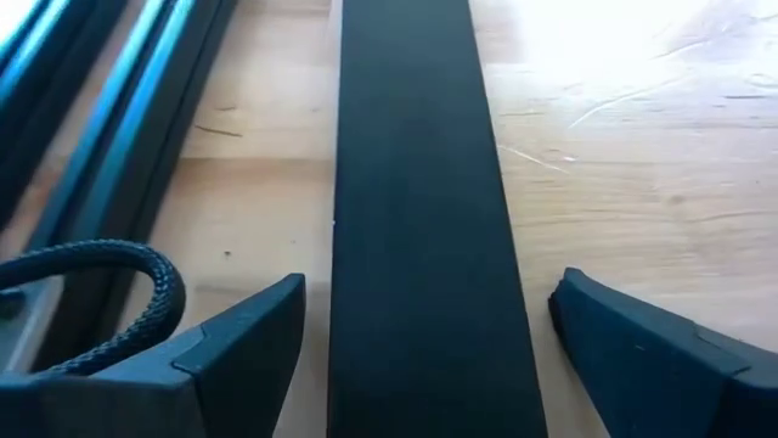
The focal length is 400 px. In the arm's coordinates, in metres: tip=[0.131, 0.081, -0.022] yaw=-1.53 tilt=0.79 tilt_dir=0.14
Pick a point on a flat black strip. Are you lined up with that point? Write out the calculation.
Flat black strip: pixel (426, 183)
Going straight down, the gripper lands at: (428, 291)
Error right in the picture ≈ 0.000 m
Error up in the picture ≈ 0.028 m
Picture right, in the arm's axes = (cos(yaw), sin(yaw)) = (cos(-1.53), sin(-1.53)) = (0.041, -0.999)
Picture up, in the arm's axes = (-sin(yaw), cos(yaw)) = (0.999, 0.041)
Move = error right × picture right + error up × picture up = 0.000 × (0.041, -0.999) + 0.028 × (0.999, 0.041) = (0.028, 0.001) m
Target = tip + move = (0.131, 0.081) + (0.028, 0.001) = (0.159, 0.082) m
Distance to move = √(0.028² + 0.001²) = 0.028 m
Lined up (within 0.02 m)? 0.028 ≥ 0.02, so no
